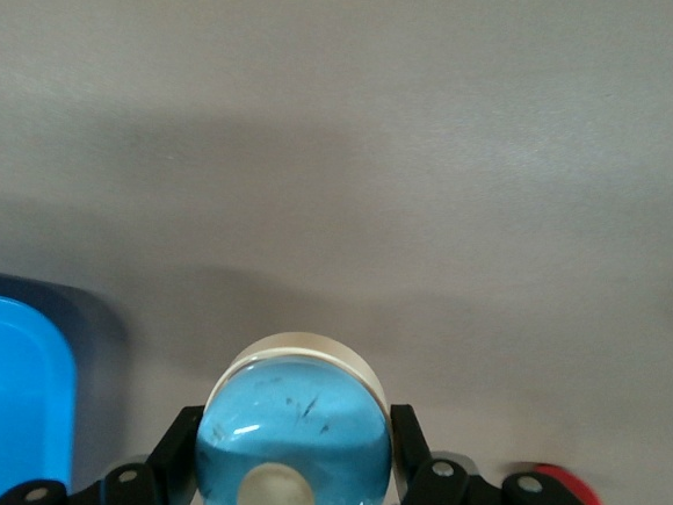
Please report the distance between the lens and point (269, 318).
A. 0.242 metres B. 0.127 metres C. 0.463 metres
A
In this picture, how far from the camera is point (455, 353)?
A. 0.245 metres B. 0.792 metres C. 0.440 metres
A
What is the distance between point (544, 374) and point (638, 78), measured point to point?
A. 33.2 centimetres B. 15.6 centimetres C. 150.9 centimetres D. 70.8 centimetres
B
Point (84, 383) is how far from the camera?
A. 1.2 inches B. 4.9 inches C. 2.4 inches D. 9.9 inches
D
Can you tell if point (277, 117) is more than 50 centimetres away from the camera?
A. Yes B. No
B
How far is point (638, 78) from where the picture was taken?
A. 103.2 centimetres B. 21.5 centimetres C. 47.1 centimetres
B
